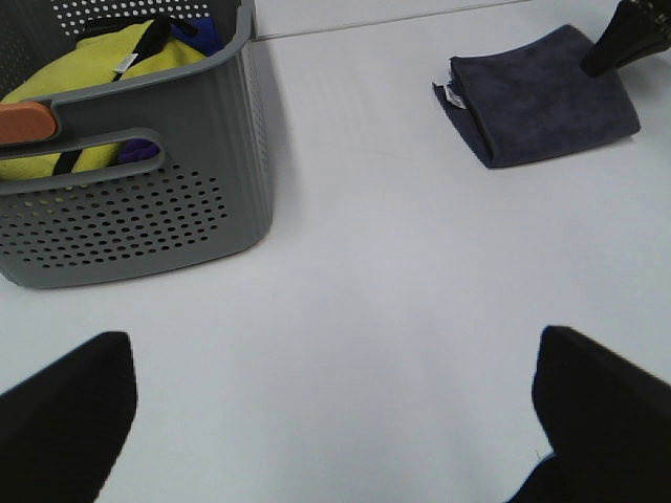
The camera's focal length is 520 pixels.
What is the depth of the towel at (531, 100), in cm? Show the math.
Real size ~ 17.0 cm
Edge pixels: (451, 123), (618, 76)
Apparent size = sqrt((618 - 451)**2 + (123 - 76)**2) = 173 px
Depth = focal length * real size / apparent size = 520 * 17.0 / 173 = 51.1 cm
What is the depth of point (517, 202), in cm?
46.5
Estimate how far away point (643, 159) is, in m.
0.49
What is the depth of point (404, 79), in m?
0.59
